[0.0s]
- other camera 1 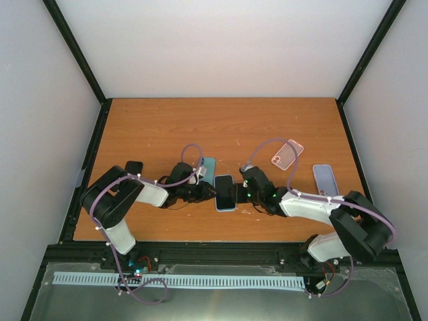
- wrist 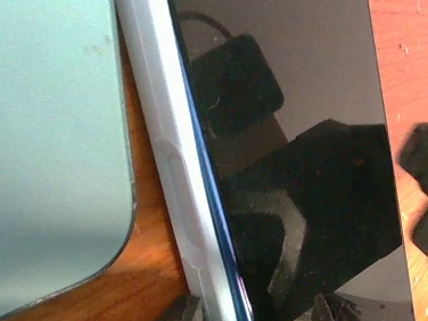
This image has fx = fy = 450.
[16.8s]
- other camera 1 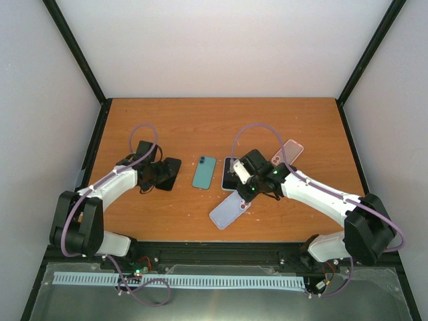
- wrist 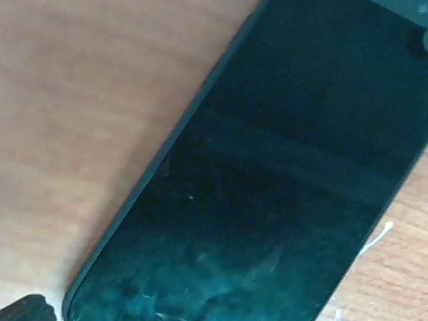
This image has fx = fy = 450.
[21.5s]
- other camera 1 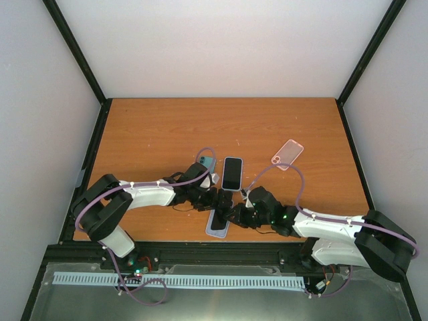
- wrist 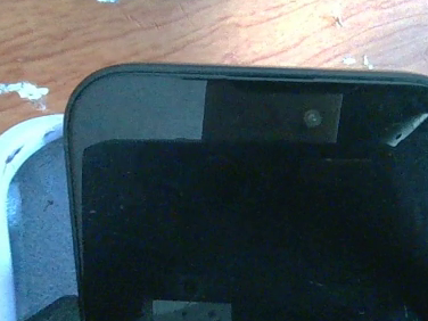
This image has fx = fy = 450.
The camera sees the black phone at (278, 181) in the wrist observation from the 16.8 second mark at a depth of 5.3 in.
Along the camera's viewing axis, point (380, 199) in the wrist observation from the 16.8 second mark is 5.7 in out.
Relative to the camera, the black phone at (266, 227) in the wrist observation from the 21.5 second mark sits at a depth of 3.2 in.
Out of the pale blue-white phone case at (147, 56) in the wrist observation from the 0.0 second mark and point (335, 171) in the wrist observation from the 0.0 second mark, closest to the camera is the pale blue-white phone case at (147, 56) in the wrist observation from the 0.0 second mark.
